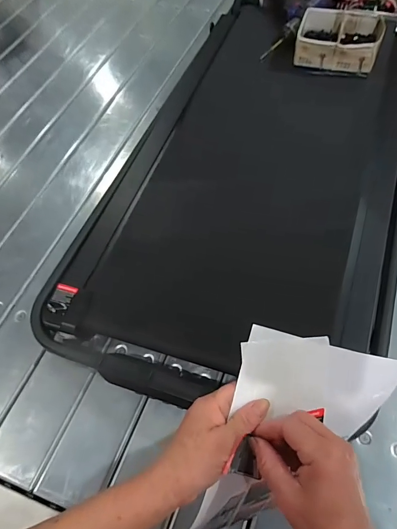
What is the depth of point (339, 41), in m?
0.782
